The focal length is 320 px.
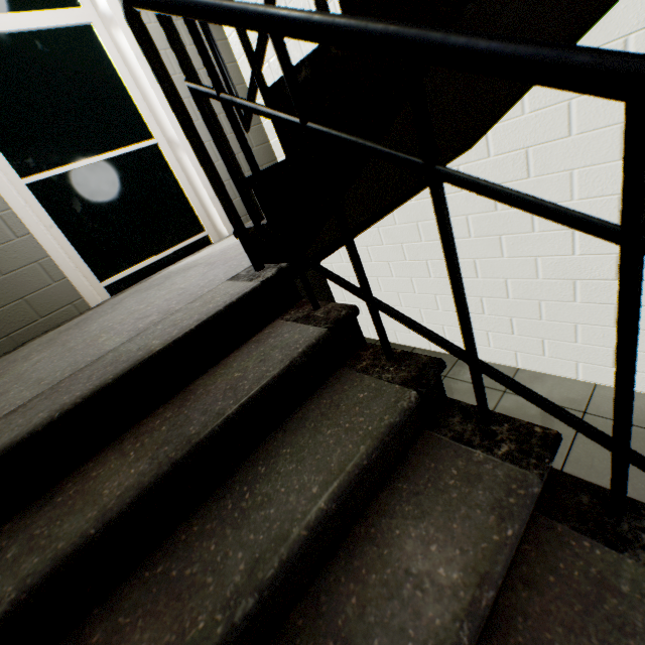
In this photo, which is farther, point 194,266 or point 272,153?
point 272,153

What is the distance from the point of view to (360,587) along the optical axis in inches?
29.2

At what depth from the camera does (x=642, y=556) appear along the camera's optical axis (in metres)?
0.74

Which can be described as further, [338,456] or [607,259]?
[607,259]

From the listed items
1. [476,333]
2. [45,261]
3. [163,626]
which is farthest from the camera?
[476,333]

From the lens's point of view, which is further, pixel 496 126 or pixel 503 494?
pixel 496 126

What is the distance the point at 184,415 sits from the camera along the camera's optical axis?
974mm

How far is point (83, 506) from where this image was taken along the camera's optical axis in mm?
797

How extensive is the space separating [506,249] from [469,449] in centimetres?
175

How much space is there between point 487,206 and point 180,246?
2.49 metres

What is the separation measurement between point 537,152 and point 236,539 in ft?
7.40

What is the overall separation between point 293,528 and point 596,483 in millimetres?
1964

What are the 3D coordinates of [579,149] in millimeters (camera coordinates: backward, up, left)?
(-1656, 888, -1322)

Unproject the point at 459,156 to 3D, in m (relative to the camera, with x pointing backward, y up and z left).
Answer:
(-1.89, 0.97, -0.80)

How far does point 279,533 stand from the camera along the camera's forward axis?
0.73 metres

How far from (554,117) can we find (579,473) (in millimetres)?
1960

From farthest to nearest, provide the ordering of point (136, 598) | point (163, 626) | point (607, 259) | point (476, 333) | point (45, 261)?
point (476, 333) > point (45, 261) > point (607, 259) > point (136, 598) > point (163, 626)

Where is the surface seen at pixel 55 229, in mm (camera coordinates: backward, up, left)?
(-2346, 678, 1939)

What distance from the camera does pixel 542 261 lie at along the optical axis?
2.08 meters

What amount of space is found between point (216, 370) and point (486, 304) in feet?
7.24

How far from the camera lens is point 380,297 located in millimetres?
3371

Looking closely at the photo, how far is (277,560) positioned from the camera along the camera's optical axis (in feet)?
2.25

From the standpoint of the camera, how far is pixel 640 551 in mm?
745
